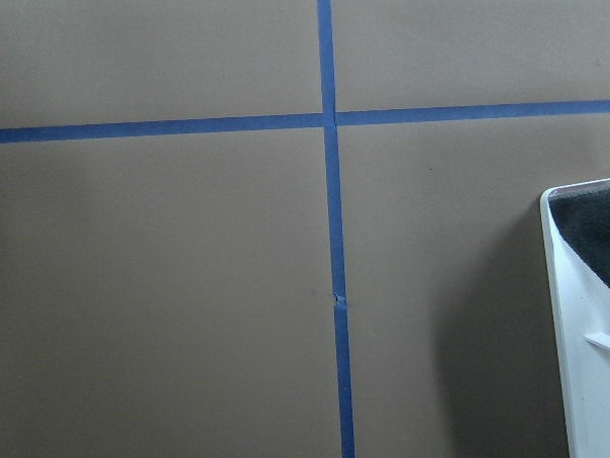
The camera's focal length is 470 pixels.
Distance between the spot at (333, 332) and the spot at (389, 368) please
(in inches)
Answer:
Around 2.0 inches
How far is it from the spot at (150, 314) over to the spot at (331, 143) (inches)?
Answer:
Around 7.0 inches
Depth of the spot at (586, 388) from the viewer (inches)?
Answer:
Around 14.1 inches
